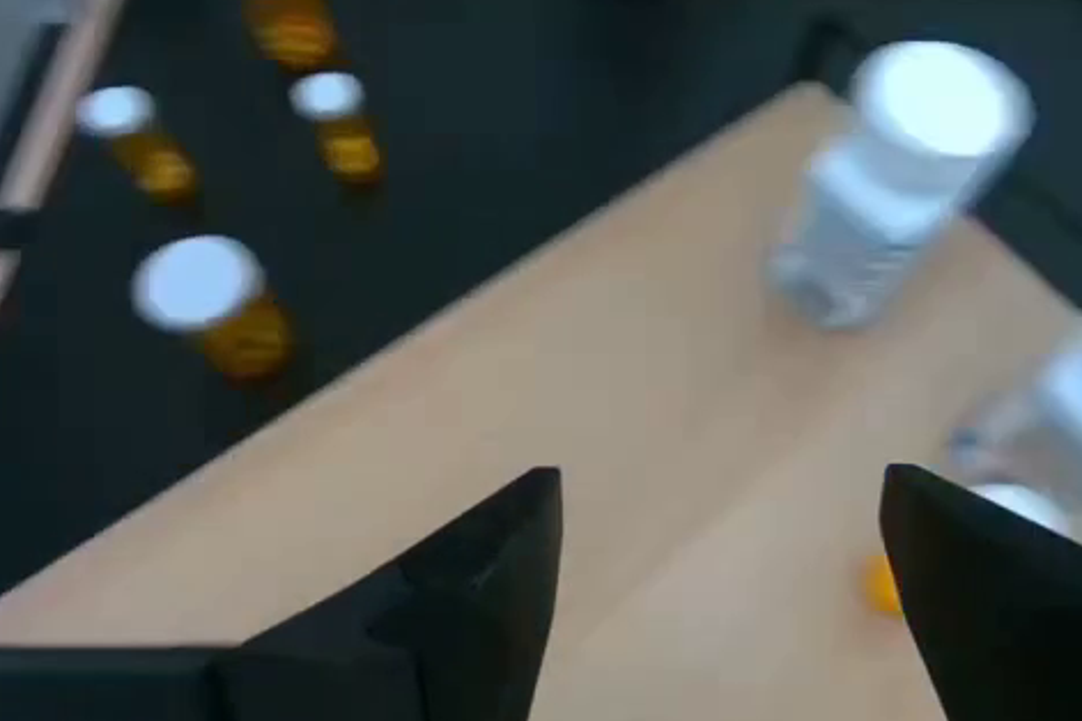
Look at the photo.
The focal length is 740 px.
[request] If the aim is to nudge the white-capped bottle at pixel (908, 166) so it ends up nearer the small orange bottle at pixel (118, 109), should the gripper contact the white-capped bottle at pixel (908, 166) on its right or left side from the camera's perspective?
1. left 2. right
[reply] 2
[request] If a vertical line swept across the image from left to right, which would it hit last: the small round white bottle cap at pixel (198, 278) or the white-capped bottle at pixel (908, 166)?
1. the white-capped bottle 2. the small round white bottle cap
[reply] 1
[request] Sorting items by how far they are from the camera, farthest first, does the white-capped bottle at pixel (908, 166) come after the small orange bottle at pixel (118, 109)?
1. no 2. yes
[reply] 2
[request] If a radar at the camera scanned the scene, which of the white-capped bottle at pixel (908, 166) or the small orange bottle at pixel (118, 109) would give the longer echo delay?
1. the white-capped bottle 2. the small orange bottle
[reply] 2
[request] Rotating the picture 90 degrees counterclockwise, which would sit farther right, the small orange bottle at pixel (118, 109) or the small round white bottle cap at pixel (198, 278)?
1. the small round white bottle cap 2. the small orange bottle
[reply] 1
